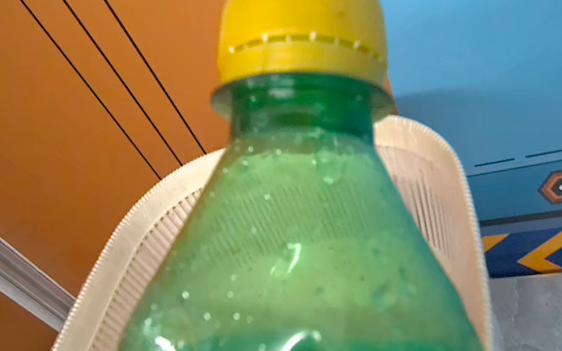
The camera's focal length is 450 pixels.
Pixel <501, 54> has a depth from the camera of 35.5 centimeters.
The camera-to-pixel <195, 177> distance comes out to 34.9 centimeters.
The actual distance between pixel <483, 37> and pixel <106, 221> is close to 48.3 centimeters.
